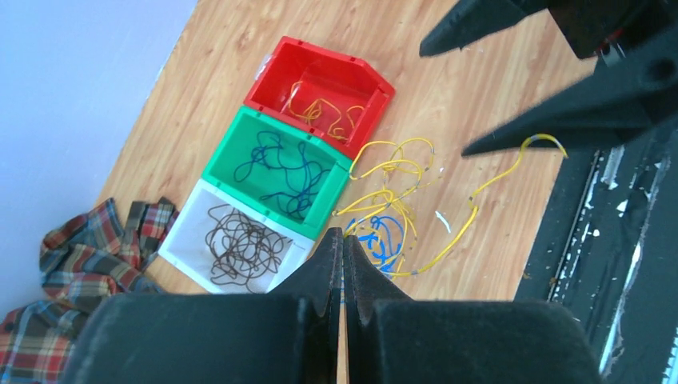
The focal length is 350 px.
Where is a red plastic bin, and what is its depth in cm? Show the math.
Position in the image: (309, 75)
Endpoints: (266, 63), (378, 120)
Apparent size = √((378 - 266)² + (120 - 63)²) = 126 px
Physical size ≈ 18.3 cm
Depth = focal length · physical size / apparent size = 350 · 18.3 / 126 = 50.8 cm
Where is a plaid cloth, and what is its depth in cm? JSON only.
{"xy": [97, 254], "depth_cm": 58.2}
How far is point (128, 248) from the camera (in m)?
0.574
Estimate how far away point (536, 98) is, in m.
0.463
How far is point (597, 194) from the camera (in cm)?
41.8
